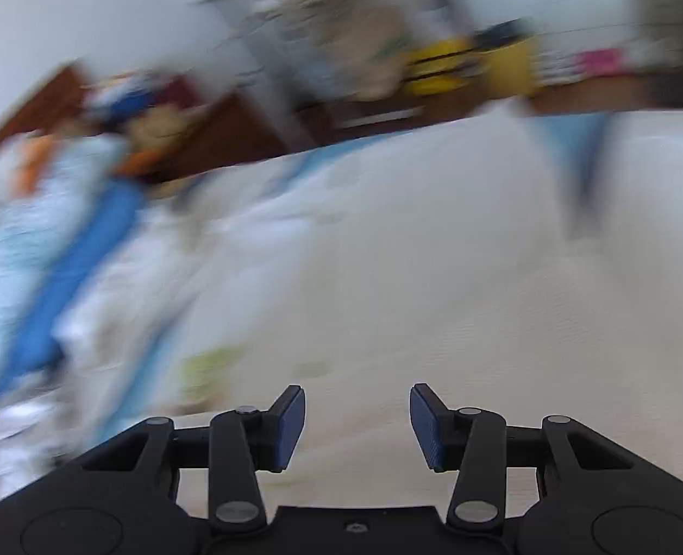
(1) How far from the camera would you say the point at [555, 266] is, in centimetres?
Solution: The depth is 23.9 cm.
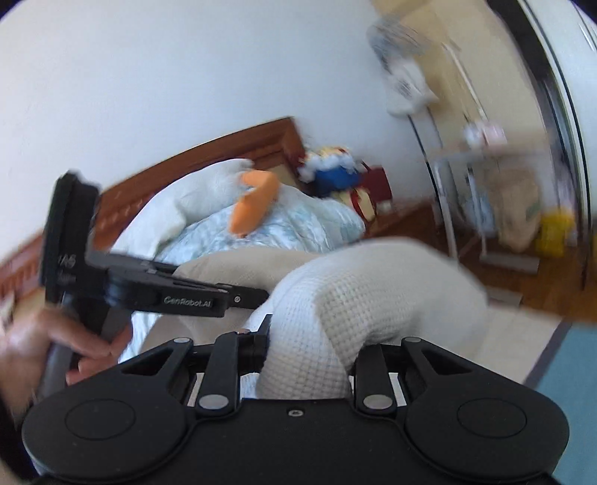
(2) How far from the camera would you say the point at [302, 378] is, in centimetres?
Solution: The depth is 8.3 cm.
